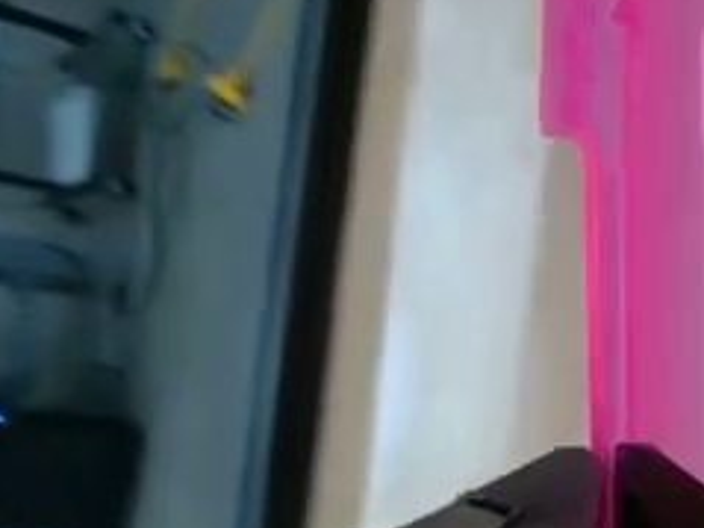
Between the surface at <69, 107> and the surface at <602, 505>, the lens is nearest to the surface at <602, 505>.
Between the surface at <86, 240> and the surface at <337, 429>, the lens is nearest to the surface at <337, 429>.
Between the surface at <119, 387> and the surface at <95, 134>, the lens is nearest to the surface at <119, 387>.
The surface at <478, 199> and the surface at <69, 107> are 3.6 meters apart.
From where the picture was taken, the surface at <478, 199> is about 0.3 meters away.
The surface at <602, 505> lies at a distance from the surface at <95, 134> of about 3.5 meters.
The surface at <119, 387> and the surface at <86, 240> are 0.6 meters apart.
